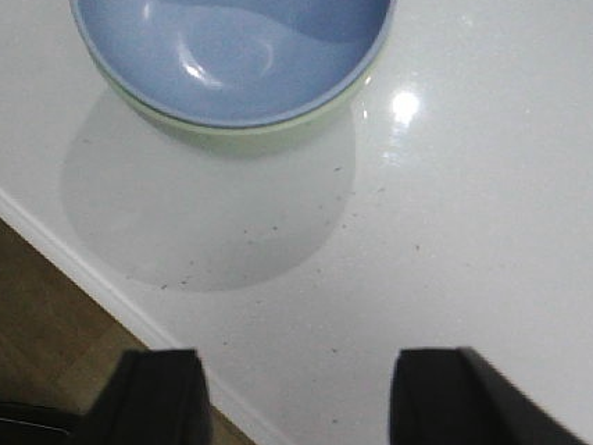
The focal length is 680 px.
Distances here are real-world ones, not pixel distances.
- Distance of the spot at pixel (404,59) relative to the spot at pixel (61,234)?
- About 19 cm
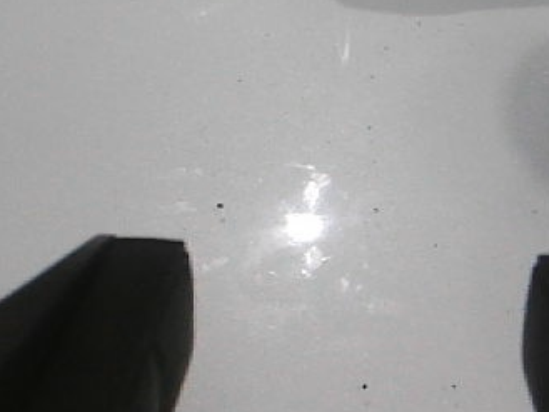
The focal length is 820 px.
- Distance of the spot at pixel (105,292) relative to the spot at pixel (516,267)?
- About 31 cm
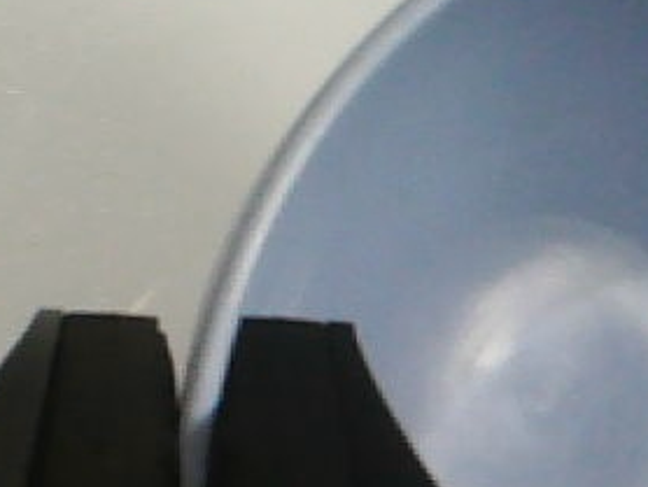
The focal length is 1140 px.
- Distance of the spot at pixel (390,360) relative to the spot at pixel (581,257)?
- About 3 cm
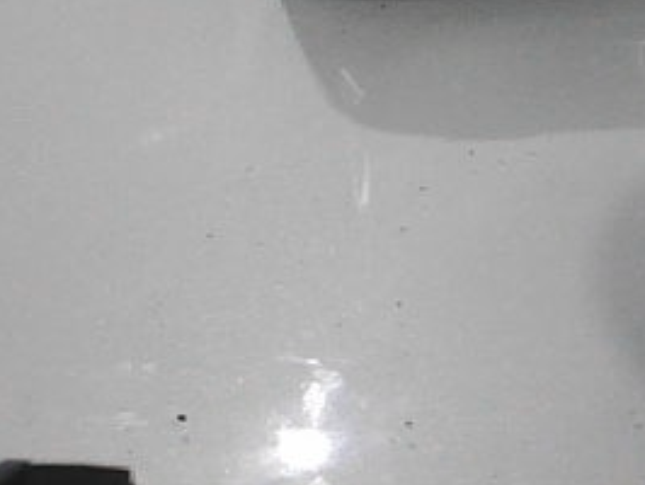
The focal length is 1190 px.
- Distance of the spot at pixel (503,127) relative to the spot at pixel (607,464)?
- About 16 cm
